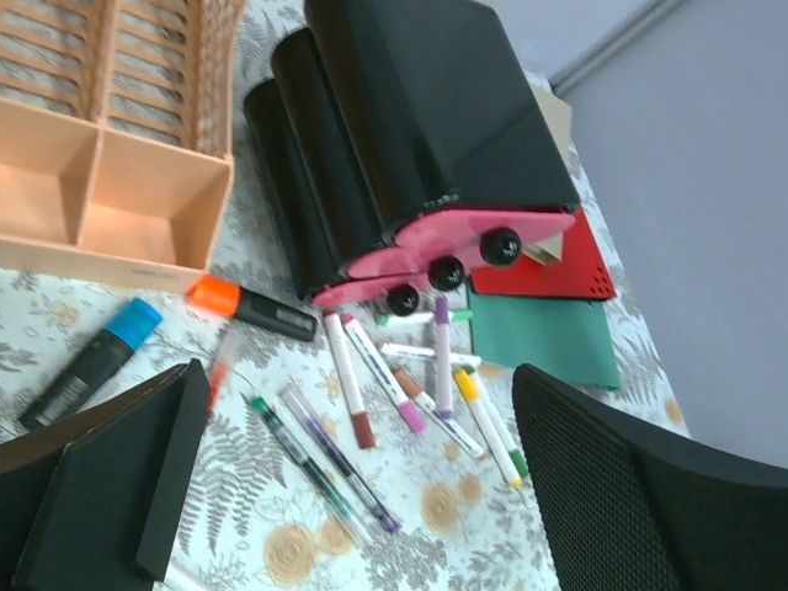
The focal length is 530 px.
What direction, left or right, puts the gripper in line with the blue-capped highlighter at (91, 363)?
Left.

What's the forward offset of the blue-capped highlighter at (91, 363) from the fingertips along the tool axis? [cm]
About 10.2 centimeters along the axis.

